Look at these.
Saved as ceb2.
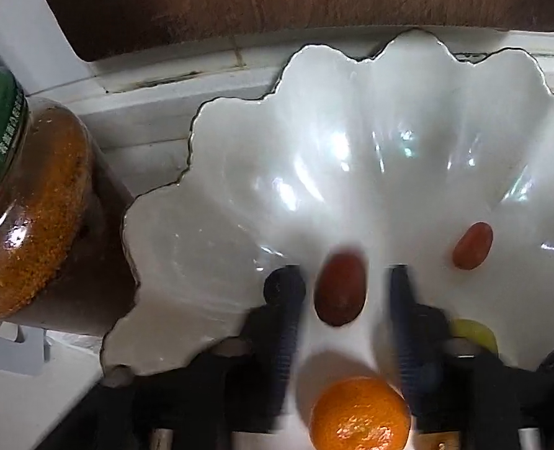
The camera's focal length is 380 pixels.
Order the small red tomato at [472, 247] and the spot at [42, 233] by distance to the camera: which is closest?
the spot at [42, 233]
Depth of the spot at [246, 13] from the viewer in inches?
6.1 in
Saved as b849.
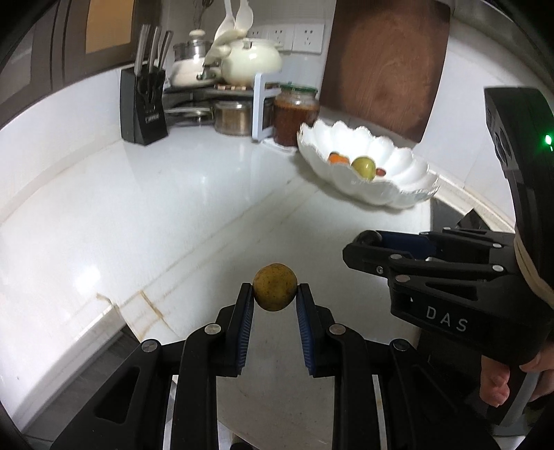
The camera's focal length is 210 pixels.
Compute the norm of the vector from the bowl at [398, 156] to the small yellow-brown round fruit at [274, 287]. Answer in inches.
18.2 in
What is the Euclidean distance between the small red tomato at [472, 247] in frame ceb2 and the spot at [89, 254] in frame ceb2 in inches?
7.2 in
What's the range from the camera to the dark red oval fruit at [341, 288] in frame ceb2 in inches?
4.6 in
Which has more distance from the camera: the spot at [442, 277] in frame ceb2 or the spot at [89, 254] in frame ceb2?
the spot at [442, 277] in frame ceb2
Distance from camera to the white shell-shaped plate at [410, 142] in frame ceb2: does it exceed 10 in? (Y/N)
N
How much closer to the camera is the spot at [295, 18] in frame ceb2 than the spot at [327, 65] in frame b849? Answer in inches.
8.7 in
